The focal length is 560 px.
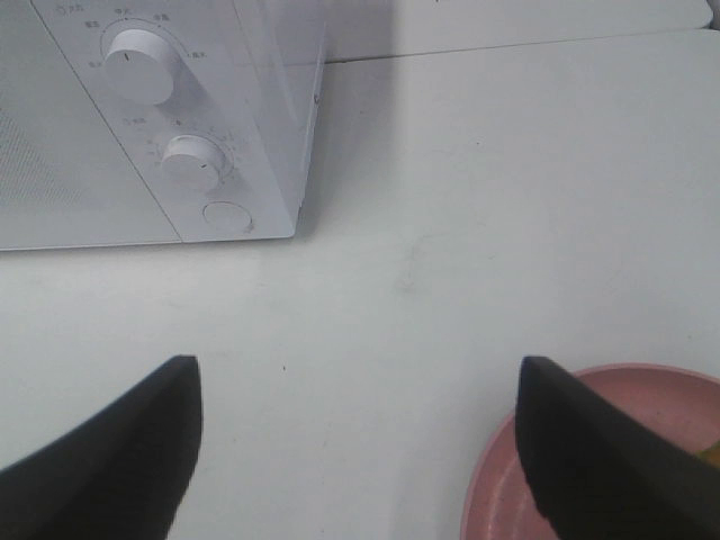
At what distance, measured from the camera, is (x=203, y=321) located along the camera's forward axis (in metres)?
0.42

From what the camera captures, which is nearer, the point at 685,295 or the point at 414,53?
the point at 685,295

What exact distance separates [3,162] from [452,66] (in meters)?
0.40

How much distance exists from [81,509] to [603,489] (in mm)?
73

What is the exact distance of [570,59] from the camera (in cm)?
54.9

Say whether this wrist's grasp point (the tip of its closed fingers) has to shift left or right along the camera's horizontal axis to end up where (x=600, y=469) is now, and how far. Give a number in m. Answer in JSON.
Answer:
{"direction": "right", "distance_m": 0.037}

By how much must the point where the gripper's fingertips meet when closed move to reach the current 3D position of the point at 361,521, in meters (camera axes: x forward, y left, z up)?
(0.201, -0.001, -0.124)

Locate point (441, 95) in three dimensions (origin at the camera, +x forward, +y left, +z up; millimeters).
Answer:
(541, -79, 147)

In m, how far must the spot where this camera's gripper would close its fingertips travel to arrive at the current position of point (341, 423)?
0.25

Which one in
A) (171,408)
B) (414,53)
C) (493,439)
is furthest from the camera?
(414,53)

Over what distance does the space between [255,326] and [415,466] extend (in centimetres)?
15.0

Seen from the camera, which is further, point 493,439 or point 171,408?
point 493,439

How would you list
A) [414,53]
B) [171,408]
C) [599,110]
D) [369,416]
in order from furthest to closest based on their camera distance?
[414,53]
[599,110]
[369,416]
[171,408]

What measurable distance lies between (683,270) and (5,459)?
0.47m

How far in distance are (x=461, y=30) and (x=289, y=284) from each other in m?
0.35

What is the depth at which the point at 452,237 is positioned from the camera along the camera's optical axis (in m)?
0.44

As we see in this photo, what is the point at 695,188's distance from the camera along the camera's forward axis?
1.431 ft

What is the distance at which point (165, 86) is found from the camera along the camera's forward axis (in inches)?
11.96

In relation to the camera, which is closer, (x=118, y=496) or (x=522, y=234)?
(x=118, y=496)

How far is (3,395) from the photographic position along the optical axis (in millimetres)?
402

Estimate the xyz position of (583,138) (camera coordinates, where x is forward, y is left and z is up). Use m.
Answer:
(0.483, -0.191, 0.093)

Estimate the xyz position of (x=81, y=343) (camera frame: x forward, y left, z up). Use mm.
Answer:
(421, 207, -71)

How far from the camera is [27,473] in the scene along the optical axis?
74mm

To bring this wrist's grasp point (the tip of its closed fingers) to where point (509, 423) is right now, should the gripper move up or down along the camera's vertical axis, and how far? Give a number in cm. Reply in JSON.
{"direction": "down", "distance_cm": 6.7}

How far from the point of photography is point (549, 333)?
37.6 cm

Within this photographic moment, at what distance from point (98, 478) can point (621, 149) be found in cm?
48.4

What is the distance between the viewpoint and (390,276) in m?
0.42
